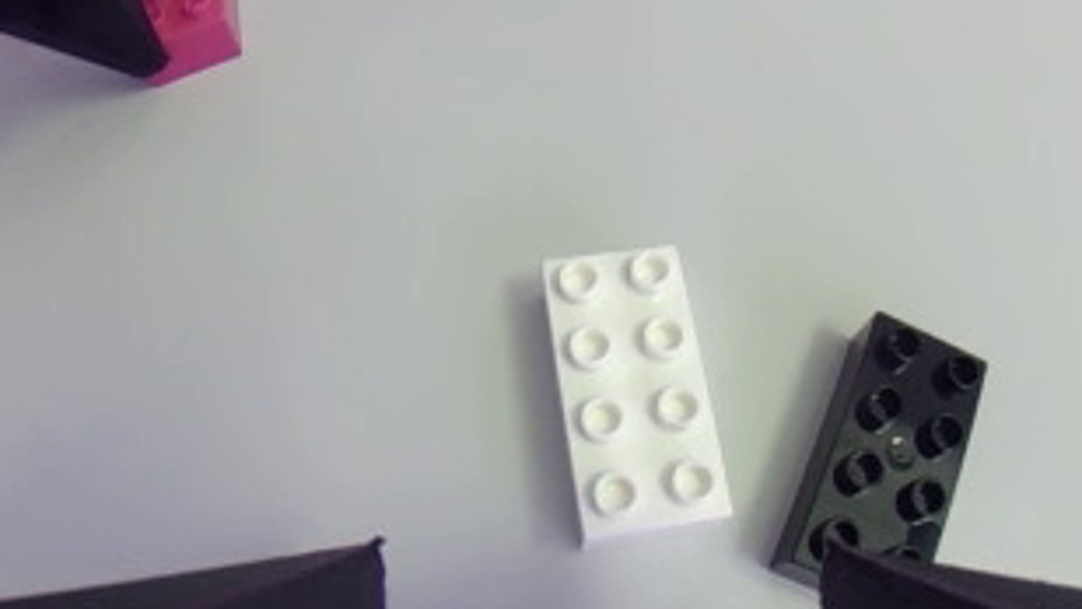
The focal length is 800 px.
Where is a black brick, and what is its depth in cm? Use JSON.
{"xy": [901, 446], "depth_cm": 16.7}
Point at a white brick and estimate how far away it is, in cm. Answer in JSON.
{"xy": [646, 397], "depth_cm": 16.8}
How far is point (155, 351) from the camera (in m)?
0.18
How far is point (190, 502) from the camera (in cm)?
17.2
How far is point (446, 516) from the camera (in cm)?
17.6
